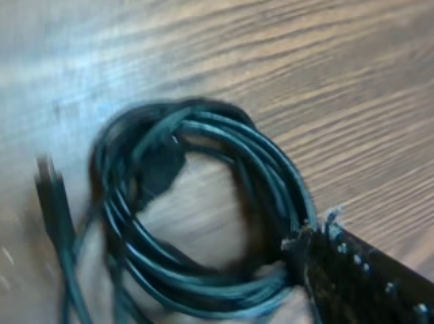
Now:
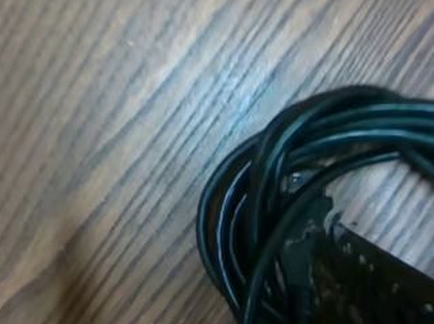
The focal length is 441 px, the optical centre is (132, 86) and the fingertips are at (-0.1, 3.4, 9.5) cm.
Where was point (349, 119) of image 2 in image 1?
[223, 123]
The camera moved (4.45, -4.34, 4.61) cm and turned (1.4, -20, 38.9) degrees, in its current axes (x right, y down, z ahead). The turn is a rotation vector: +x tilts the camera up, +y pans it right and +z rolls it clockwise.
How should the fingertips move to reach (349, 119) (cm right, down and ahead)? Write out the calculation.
Match in image 1: (223, 123)
Lens distortion: small
Corrected for the turn = (223, 123) rotated by (-1.4, 20, -38.9) degrees = (399, 8)
Parallax in y = 8 − 119 = -111 px
Pixels from centre = 8 − 86 = -78 px
Depth = (focal length × move down − pixels from centre × move ahead) ÷ parallax = (441 × (-4.34) − (-78) × 4.61) ÷ (-111) = (-1913.94 − (-359.58)) ÷ (-111) = -1554.36 ÷ (-111) = 14.0 cm
Right of the camera = (x − centre x) × depth ÷ focal length = (349 − 132) × 14.0 ÷ 441 = 6.9 cm
Down from the camera = (y − centre y) × depth ÷ focal length = (119 − 86) × 14.0 ÷ 441 = 1.0 cm
From the fingertips = (right, down, depth) − fingertips = (6.9, 1.0, 14.0) − (-0.1, 3.4, 9.5) = (7.0, -2.4, 4.5) cm
Between the fingers? no
